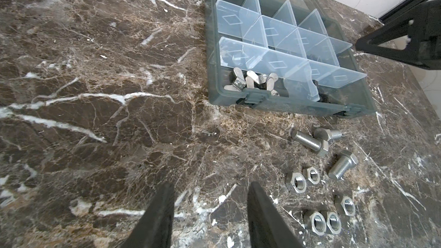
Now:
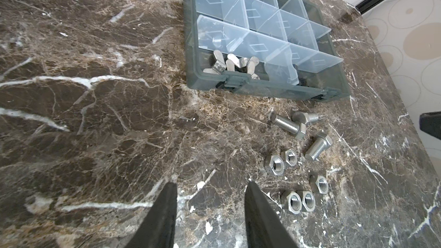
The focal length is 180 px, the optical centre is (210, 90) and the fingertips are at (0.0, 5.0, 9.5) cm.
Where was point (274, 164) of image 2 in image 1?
[296, 181]
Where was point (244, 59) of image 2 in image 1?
[264, 75]
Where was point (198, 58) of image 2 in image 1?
[220, 77]
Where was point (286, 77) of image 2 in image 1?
[306, 93]
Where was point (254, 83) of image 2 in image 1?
[274, 100]
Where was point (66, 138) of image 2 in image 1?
[103, 149]
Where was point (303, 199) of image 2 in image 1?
[328, 220]
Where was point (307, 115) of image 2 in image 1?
[329, 131]
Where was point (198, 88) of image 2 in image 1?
[219, 104]
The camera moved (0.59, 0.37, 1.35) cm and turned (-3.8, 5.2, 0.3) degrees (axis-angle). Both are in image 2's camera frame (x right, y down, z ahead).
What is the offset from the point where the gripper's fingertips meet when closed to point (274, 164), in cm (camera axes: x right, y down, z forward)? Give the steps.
Same point in image 1: (296, 181)
Lens distortion: small
Without the rotation = (296, 181) rotated by (3.8, -5.2, -0.3) degrees = (275, 163)
Shift in x = 275 − 274 = 1 px, too small to triangulate
Depth by eye ≈ 25.3 cm
Right of the camera ≈ 9.1 cm
Down from the camera ≈ 9.7 cm
Offset = (right, down, depth) − fingertips = (9.1, 9.7, 25.3) − (0.0, 5.0, 9.5) = (9.1, 4.7, 15.8) cm
Between the fingers? no
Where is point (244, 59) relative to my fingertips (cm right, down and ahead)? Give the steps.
Same point in image 1: (264, 75)
Lens distortion: small
Without the rotation = (264, 75) rotated by (3.8, -5.2, -0.3) degrees = (247, 63)
Shift in y = 63 − 59 = 4 px, too small to triangulate
Depth by eye ≈ 27.4 cm
Right of the camera ≈ 5.3 cm
Down from the camera ≈ -4.5 cm
Offset = (right, down, depth) − fingertips = (5.3, -4.5, 27.4) − (0.0, 5.0, 9.5) = (5.3, -9.5, 17.9) cm
Between the fingers? no
